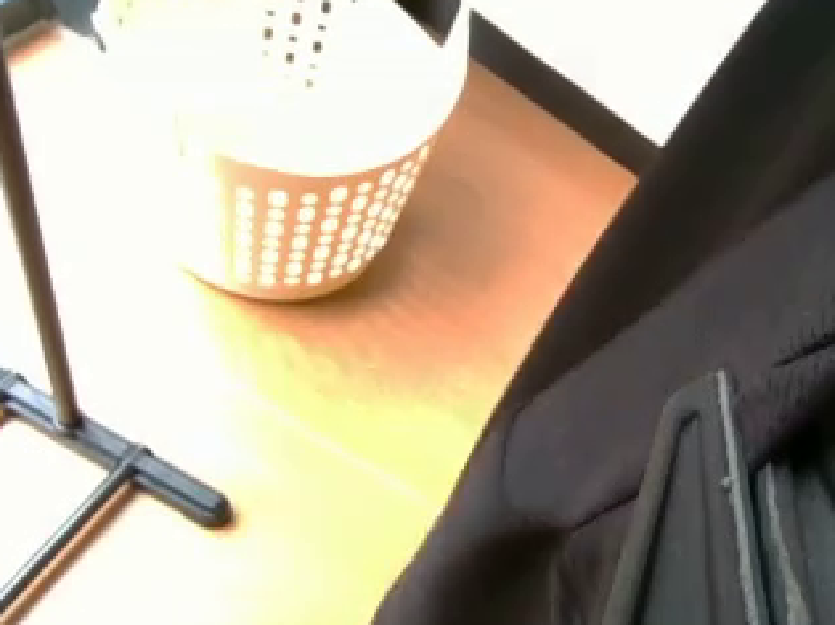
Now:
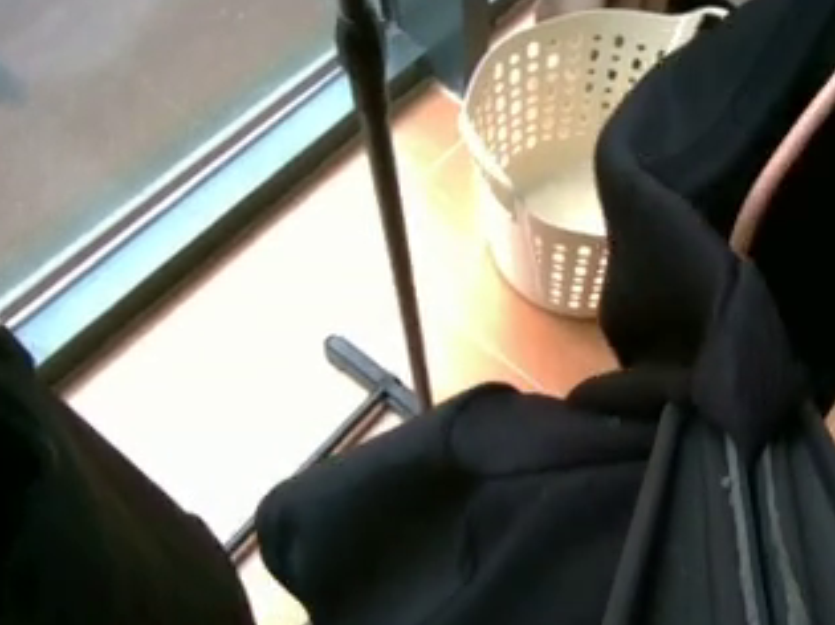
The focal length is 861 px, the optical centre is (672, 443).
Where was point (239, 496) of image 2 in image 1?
out of view
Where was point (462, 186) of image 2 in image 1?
[108, 146]
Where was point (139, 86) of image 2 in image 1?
out of view
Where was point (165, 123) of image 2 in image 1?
out of view
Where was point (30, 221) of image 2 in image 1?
out of view
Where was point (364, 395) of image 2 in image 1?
out of view
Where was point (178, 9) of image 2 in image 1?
out of view
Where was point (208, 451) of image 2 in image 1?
out of view
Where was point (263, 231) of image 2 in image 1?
out of view
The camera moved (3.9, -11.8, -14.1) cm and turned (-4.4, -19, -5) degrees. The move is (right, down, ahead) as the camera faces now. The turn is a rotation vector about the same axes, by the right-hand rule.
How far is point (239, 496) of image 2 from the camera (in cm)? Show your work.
Same point in image 1: out of view, so can't triangulate
Estimated depth: about 123.4 cm
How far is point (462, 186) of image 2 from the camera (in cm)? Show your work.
Same point in image 1: (108, 146)
Lens distortion: too large to triangulate
Estimated depth: about 147.2 cm
